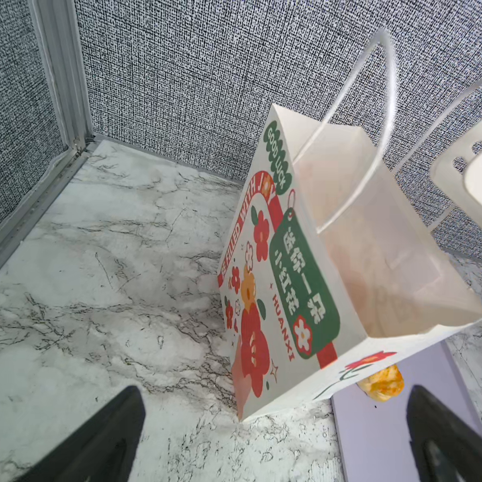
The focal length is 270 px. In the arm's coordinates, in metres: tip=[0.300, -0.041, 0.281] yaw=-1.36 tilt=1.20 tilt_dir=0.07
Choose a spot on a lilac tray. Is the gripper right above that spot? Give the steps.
Lilac tray: at (372, 427)
Spot straight below the gripper: (182, 460)
Gap right in the picture: about 0.250 m
Gap up in the picture: about 0.040 m
Picture right, in the arm's axes = (cos(yaw), sin(yaw)) = (cos(-1.36), sin(-1.36)) = (0.209, -0.978)
Picture up, in the arm's axes = (-sin(yaw), cos(yaw)) = (0.978, 0.209)
Move = gap right * picture right + gap up * picture up = 0.250 * (0.209, -0.978) + 0.040 * (0.978, 0.209) = (0.091, -0.236) m
Goal = tip + move = (0.300, -0.041) + (0.091, -0.236) = (0.391, -0.277) m
Distance to move = sqrt(0.091^2 + (-0.236)^2) = 0.253 m
Lined up (within 0.02 m)? 0.253 >= 0.02, so no
